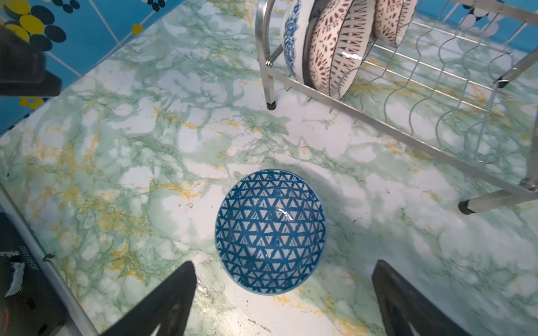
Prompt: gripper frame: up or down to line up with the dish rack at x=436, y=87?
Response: up

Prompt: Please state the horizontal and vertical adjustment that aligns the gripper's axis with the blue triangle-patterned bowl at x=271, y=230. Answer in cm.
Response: 1.2 cm to the left; 8.5 cm down

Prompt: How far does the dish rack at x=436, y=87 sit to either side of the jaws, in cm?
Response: 27.2 cm to the right

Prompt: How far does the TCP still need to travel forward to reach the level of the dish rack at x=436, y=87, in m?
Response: roughly 0.291 m

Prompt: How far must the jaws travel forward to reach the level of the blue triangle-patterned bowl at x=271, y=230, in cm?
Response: roughly 11.3 cm

